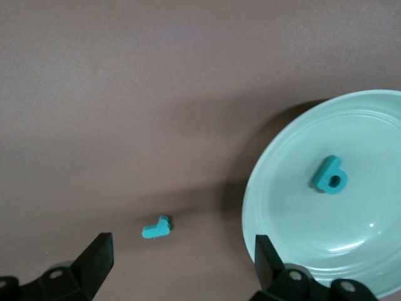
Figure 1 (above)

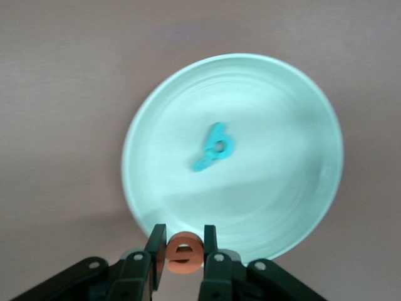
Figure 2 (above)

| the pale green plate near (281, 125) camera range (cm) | 23.2 |
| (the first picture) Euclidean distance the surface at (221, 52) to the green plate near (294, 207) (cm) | 15.1 |
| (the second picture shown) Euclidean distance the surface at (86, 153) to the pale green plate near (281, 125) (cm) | 18.6 |
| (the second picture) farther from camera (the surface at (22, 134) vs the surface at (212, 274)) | surface at (22, 134) |
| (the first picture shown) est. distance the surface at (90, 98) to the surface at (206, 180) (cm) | 11.9 |
